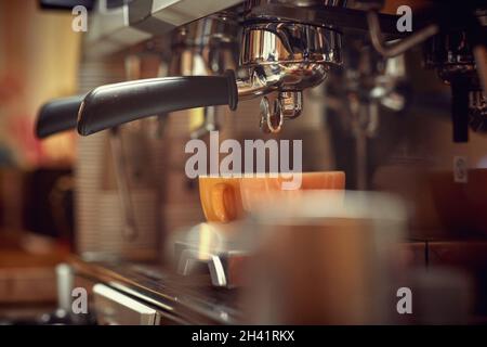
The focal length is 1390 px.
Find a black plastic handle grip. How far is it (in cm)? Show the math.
Position in the image: (153, 99)
Edges: (78, 114), (236, 84)
Span in pixels = sqrt((236 - 78)**2 + (114 - 84)**2) = 161 px
Actual span ~ 10.3 cm
Distance = focal length * actual span / span in pixels = 1390 * 10.3 / 161 = 88.9 cm
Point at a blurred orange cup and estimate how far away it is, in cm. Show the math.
Position in the image: (258, 191)
Edges: (201, 201), (344, 177)
Span in pixels = sqrt((344 - 201)**2 + (201 - 177)**2) = 145 px
Actual span ~ 9.7 cm
Distance = focal length * actual span / span in pixels = 1390 * 9.7 / 145 = 93.0 cm
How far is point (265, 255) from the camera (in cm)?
75.2
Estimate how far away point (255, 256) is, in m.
0.762
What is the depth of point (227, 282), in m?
0.913
